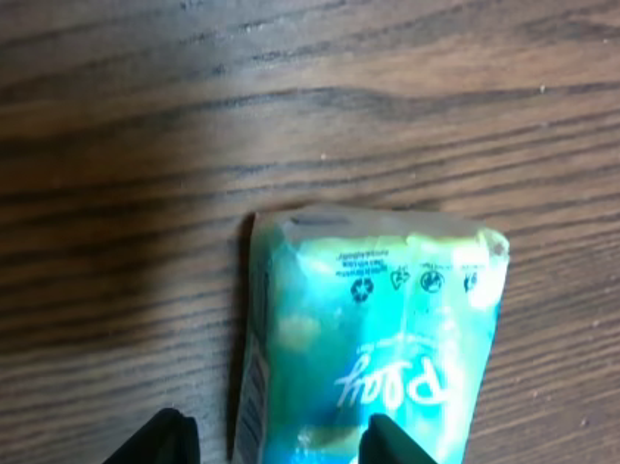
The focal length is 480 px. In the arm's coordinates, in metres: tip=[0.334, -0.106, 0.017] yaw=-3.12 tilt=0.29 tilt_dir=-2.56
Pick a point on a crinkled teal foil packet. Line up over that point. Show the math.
Crinkled teal foil packet: pixel (377, 282)
Where the gripper would land: (268, 429)
Error right in the picture ≈ 0.021 m
Error up in the picture ≈ 0.031 m
Picture right, in the arm's axes = (cos(yaw), sin(yaw)) = (cos(-3.12), sin(-3.12)) = (-1.000, -0.022)
Picture up, in the arm's axes = (-sin(yaw), cos(yaw)) = (0.022, -1.000)
Move = error right * picture right + error up * picture up = 0.021 * (-1.000, -0.022) + 0.031 * (0.022, -1.000) = (-0.020, -0.031) m
Target = tip + move = (0.334, -0.106) + (-0.020, -0.031) = (0.314, -0.137) m
Length of the move = sqrt((-0.020)^2 + (-0.031)^2) = 0.037 m
Already lined up (within 0.02 m)? 0.037 >= 0.02, so no
